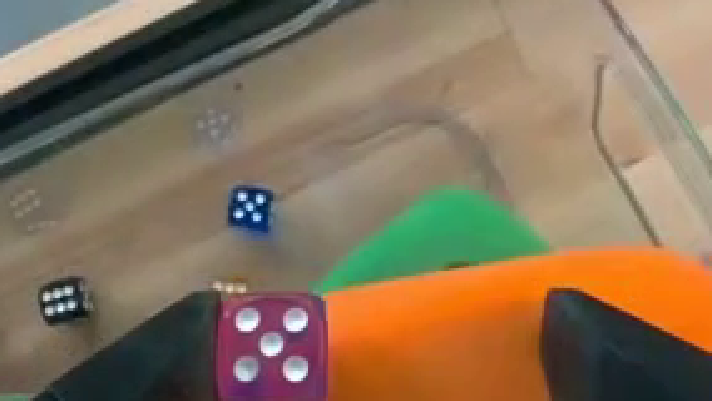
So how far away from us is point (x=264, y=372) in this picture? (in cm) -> 9.7 cm
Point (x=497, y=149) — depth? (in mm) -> 286 mm
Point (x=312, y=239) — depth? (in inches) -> 11.0 in
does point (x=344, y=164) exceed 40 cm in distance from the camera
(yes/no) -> no
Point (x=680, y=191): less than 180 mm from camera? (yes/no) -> no
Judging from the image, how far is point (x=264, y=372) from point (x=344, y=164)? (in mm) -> 191 mm
